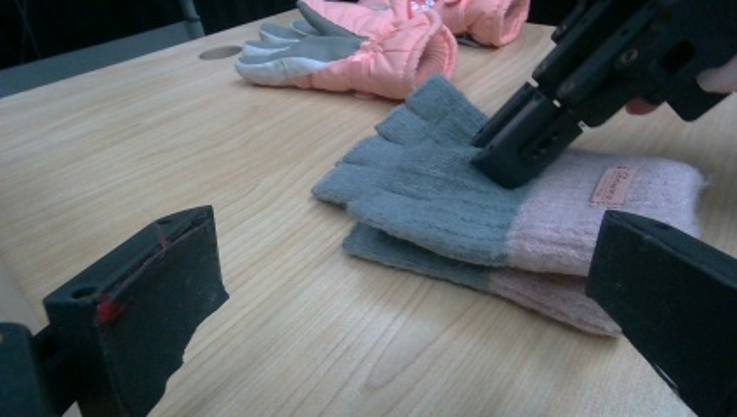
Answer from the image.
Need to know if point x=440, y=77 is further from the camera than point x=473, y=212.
Yes.
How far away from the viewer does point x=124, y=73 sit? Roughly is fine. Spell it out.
Forty-one centimetres.
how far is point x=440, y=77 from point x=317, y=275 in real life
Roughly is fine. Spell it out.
Thirteen centimetres.
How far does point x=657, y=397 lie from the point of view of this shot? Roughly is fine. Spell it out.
Twelve centimetres.
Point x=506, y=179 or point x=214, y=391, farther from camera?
Point x=506, y=179.
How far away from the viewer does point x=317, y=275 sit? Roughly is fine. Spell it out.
Seventeen centimetres.
